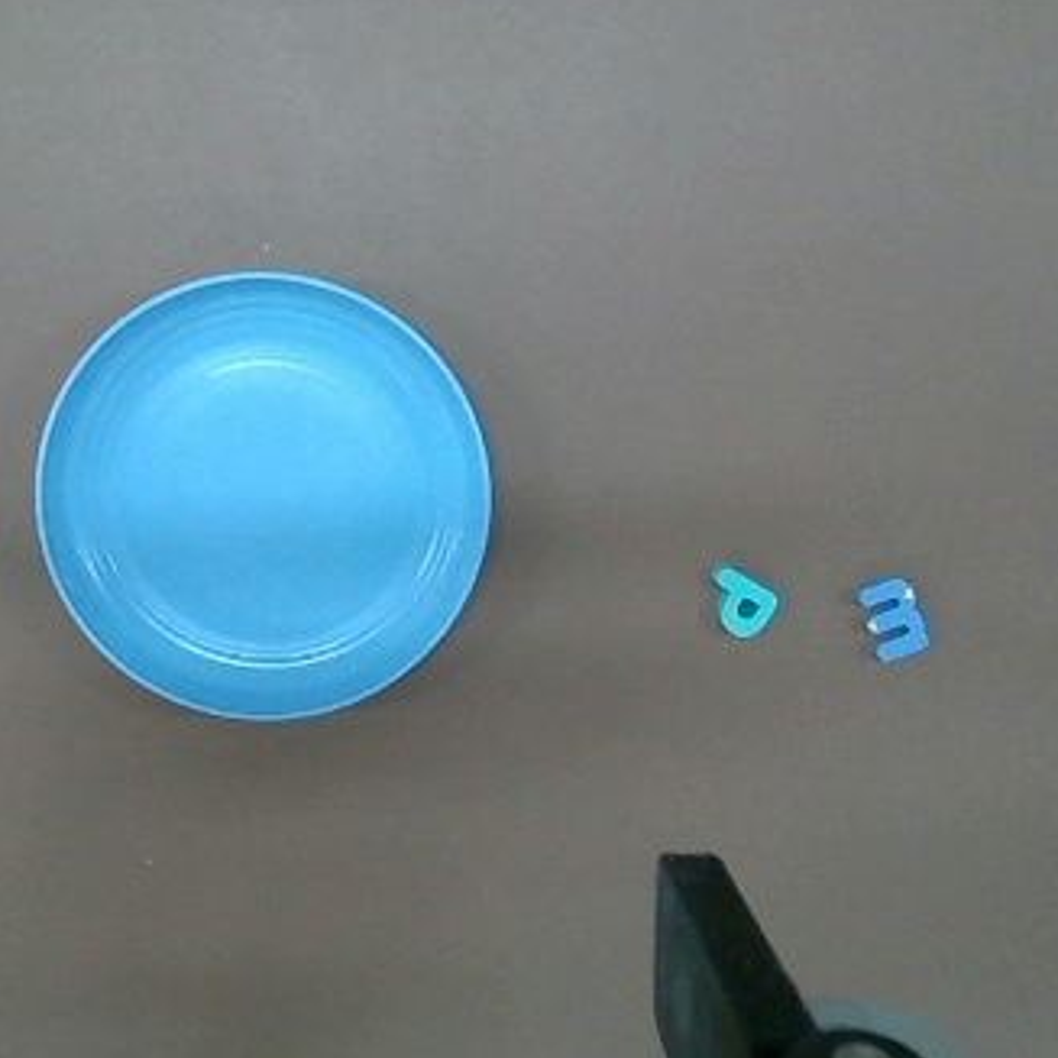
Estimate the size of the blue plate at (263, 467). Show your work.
Real size ≈ 19.7 cm
Edges: (37, 498), (490, 498)
Apparent size = 490 - 37 = 453 px
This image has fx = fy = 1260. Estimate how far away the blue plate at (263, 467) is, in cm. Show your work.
Distance from the camera = focal length * real size / apparent size = 1260 * 19.7 / 453 = 54.8 cm
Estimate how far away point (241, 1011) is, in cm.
59.5
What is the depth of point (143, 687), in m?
0.579
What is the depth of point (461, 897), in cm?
58.9
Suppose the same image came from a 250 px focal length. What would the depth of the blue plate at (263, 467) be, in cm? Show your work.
Distance from the camera = focal length * real size / apparent size = 250 * 19.7 / 453 = 10.9 cm
